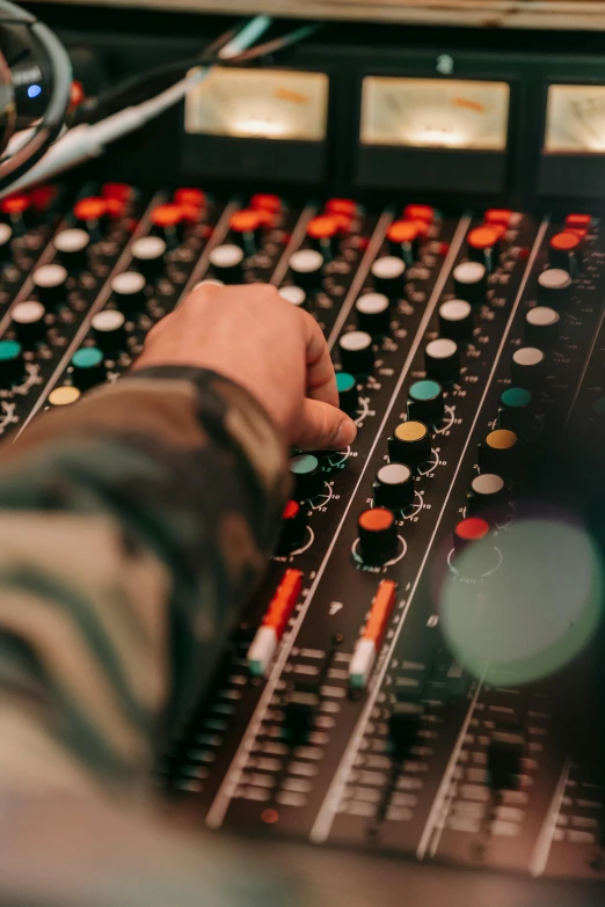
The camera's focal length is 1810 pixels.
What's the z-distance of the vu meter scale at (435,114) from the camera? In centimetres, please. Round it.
84 centimetres.

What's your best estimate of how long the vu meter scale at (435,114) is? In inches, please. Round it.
3 inches.

